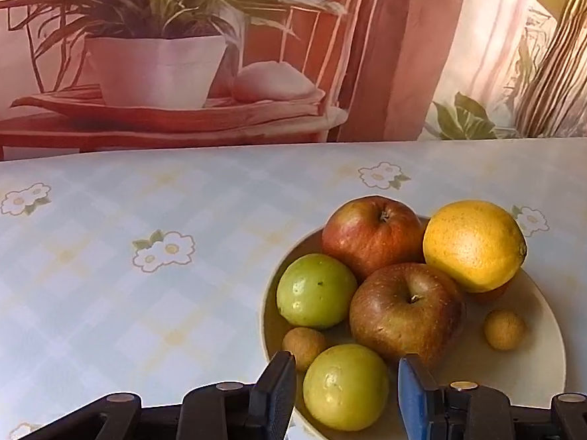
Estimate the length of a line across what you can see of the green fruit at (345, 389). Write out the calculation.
Actual size: about 4.5 cm
Opposite edges: (343, 344), (348, 431)
Apparent size = sqrt((348 - 343)^2 + (431 - 344)^2) = 87 px
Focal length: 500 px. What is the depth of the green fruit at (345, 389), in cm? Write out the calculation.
Distance from the camera = focal length * actual size / apparent size = 500 * 4.5 / 87 = 25.9 cm
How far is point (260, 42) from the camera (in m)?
0.465
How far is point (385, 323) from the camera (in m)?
0.259
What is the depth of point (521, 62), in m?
0.581
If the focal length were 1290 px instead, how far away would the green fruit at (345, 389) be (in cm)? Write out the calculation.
Distance from the camera = focal length * actual size / apparent size = 1290 * 4.5 / 87 = 66.7 cm
